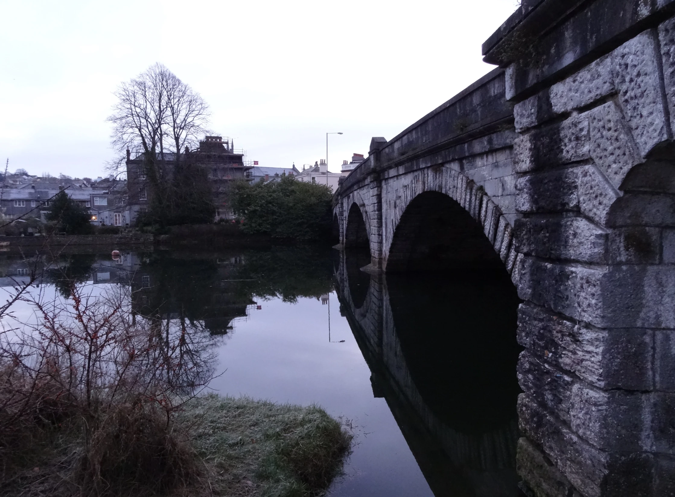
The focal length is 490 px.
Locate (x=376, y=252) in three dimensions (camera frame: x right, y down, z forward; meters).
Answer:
(1.15, 0.12, 14.32)

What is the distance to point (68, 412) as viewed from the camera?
11.3 feet

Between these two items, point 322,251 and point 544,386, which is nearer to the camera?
point 544,386

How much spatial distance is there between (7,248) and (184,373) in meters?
30.4

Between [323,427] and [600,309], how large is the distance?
256 cm

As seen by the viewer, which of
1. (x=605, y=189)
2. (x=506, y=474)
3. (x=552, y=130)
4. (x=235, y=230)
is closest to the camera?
(x=605, y=189)

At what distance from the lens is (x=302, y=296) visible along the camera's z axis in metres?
12.4

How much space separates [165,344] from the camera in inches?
178

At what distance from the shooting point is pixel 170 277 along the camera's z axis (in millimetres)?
15391

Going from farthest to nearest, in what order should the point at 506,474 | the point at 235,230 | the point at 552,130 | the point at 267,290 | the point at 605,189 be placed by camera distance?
the point at 235,230, the point at 267,290, the point at 506,474, the point at 552,130, the point at 605,189

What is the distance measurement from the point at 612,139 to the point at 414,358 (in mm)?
5003

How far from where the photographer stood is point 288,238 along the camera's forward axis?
3155cm

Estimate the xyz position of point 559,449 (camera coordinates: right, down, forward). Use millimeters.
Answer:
(1272, 1151, 2807)

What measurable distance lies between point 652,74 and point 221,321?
27.6ft

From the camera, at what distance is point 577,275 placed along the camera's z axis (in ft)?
8.54

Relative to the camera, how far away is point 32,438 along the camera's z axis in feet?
10.2

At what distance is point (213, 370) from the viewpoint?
6242mm

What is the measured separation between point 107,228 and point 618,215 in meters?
35.4

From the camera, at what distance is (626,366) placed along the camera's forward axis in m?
2.43

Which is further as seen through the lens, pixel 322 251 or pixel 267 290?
pixel 322 251

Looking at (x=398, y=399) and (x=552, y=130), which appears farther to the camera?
(x=398, y=399)

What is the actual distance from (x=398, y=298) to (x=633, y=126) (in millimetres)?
8685

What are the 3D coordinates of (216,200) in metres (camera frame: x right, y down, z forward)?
(-8.61, -3.44, 34.75)
